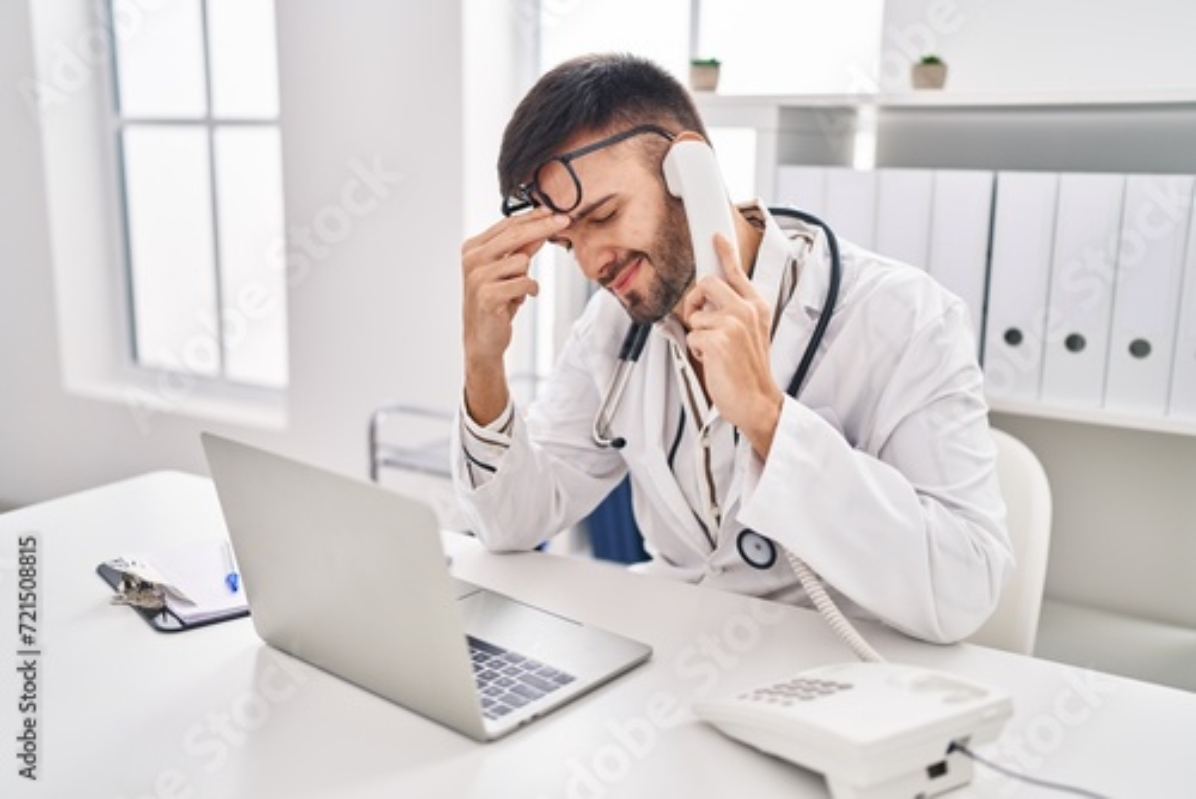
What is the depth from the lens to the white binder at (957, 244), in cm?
171.1
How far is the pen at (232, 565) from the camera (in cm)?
116.0
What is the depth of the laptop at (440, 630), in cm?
86.5
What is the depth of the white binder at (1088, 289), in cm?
162.8
